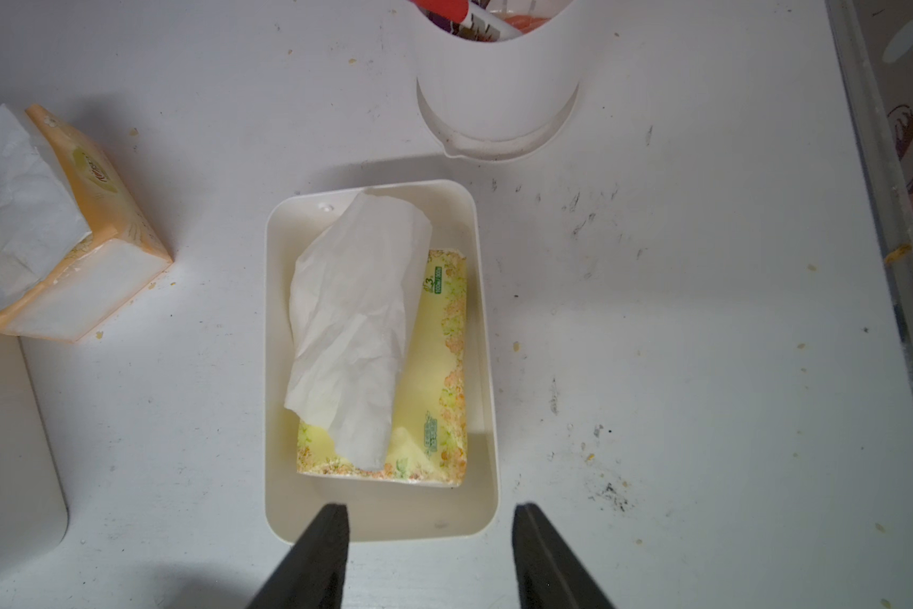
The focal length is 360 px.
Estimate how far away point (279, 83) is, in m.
0.299
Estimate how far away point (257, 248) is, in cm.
27.7
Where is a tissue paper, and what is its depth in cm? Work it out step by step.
Pixel: (355, 287)
Opposite edges: (325, 430), (375, 196)
Span in pixels = √((375 - 325)² + (430 - 196)²) = 239 px
Physical span ≈ 12.3 cm
Distance = focal length · physical span / span in pixels = 360 · 12.3 / 239 = 18.5 cm
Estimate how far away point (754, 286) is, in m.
0.245
